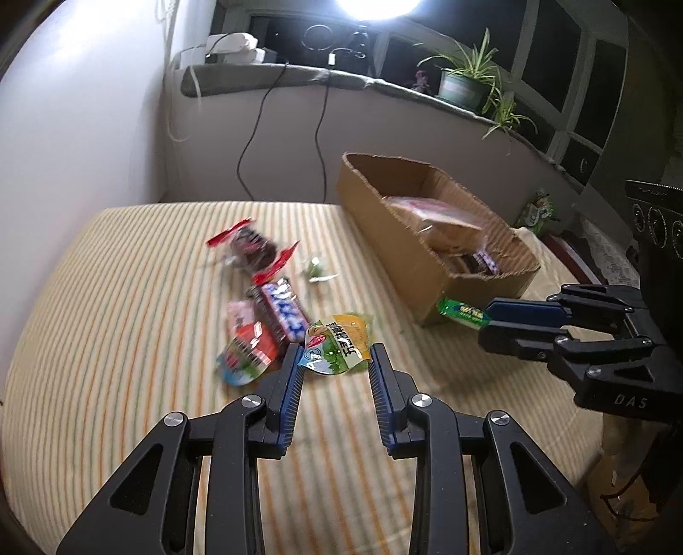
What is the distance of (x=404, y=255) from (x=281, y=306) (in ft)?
0.380

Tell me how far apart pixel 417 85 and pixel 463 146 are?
71.7 centimetres

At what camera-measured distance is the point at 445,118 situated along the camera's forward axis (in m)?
0.543

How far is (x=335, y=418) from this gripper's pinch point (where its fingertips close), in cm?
5.3

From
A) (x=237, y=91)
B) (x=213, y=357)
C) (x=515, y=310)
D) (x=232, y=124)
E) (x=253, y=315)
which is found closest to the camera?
(x=515, y=310)

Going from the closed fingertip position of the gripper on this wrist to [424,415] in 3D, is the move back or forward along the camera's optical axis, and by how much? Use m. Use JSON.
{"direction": "back", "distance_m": 0.059}

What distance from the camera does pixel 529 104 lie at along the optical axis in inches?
42.74

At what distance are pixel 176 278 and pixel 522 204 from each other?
42.00 inches

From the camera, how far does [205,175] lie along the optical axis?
53.6 cm

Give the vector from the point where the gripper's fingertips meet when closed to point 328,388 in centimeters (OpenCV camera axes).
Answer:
(-0.6, 3.5, 3.5)

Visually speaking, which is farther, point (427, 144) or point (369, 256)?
point (427, 144)

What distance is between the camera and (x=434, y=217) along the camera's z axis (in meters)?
0.235

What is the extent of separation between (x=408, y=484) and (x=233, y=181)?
642 millimetres

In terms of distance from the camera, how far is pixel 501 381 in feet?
0.616

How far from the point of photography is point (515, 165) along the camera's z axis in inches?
25.97

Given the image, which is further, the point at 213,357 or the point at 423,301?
the point at 423,301

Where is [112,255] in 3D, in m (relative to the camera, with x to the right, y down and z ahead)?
(-0.238, -0.030, 0.202)

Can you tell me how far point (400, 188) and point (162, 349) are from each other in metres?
0.393

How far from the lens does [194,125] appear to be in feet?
1.470

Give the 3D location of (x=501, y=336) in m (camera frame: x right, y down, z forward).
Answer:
(0.088, 0.028, 0.119)

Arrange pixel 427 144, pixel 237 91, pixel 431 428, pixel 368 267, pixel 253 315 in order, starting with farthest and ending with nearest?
1. pixel 427 144
2. pixel 237 91
3. pixel 368 267
4. pixel 253 315
5. pixel 431 428

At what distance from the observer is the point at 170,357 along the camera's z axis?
0.153 m

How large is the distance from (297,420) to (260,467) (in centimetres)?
3.8

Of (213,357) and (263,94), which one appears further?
(263,94)

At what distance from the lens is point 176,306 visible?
0.603 feet

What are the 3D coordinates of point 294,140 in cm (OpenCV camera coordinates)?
(-9.7, -32.6, 53.0)

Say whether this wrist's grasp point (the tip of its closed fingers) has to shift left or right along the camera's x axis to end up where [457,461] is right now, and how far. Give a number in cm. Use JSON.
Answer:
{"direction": "right", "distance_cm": 3.1}
